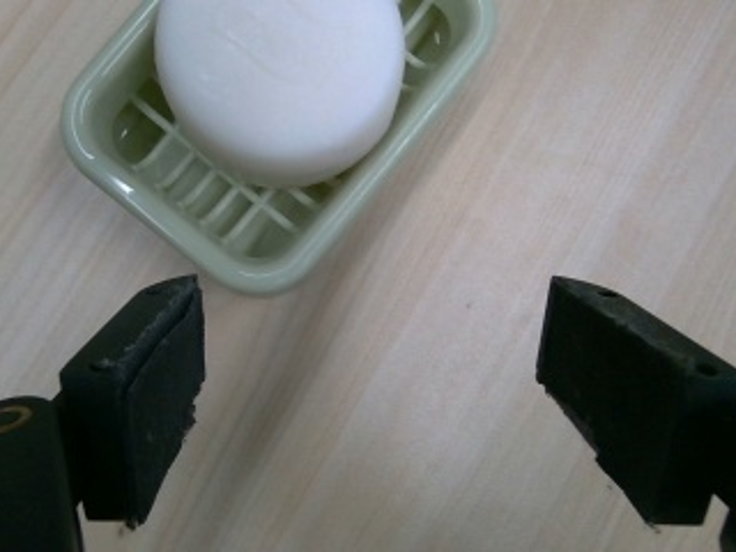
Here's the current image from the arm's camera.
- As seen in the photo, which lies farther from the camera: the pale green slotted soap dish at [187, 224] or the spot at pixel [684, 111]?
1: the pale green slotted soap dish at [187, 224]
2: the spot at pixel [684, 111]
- 2: the spot at pixel [684, 111]
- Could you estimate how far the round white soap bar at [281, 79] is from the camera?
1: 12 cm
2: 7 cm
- 1: 12 cm
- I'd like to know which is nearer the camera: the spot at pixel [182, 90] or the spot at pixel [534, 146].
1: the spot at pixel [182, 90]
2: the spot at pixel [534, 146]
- 1: the spot at pixel [182, 90]
